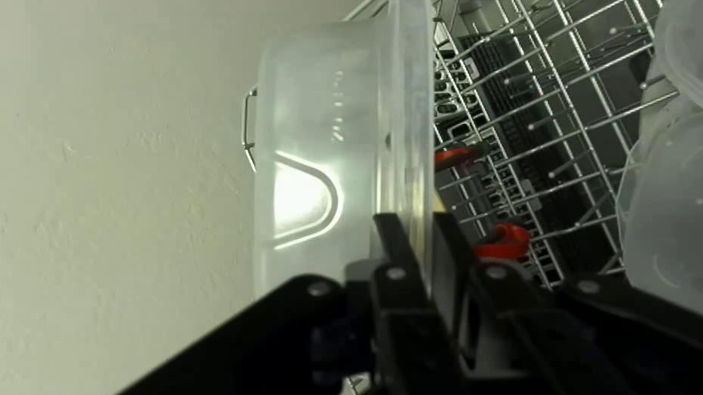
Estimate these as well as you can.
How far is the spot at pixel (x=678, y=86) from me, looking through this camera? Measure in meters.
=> 0.343 meters
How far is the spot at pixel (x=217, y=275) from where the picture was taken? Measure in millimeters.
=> 570 millimeters
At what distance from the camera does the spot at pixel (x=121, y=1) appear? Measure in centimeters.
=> 58.9 centimeters
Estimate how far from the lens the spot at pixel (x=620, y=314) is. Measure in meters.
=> 0.115 meters
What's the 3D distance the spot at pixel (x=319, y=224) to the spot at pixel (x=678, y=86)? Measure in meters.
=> 0.267 meters
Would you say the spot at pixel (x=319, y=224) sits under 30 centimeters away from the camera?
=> Yes
